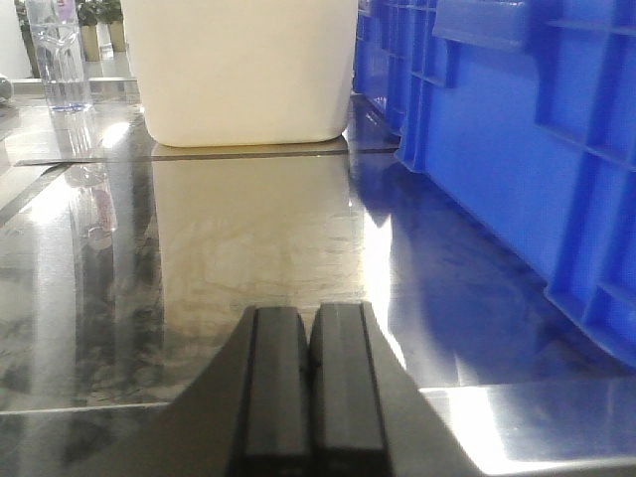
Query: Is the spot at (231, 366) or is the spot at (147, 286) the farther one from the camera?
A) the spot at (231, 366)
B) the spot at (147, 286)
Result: B
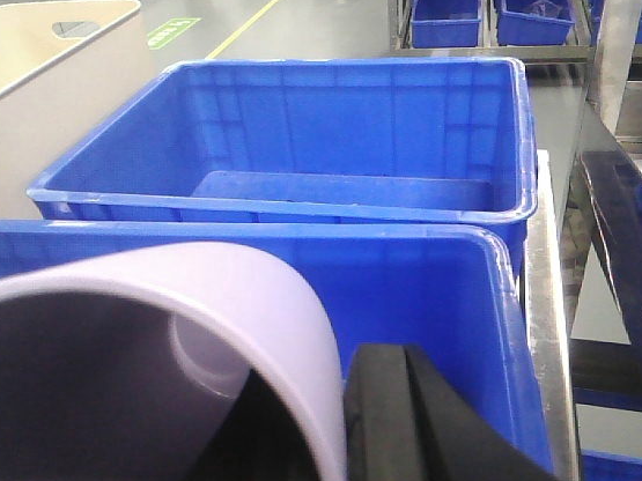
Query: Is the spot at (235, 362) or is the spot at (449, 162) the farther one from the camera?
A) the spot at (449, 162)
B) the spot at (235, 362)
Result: A
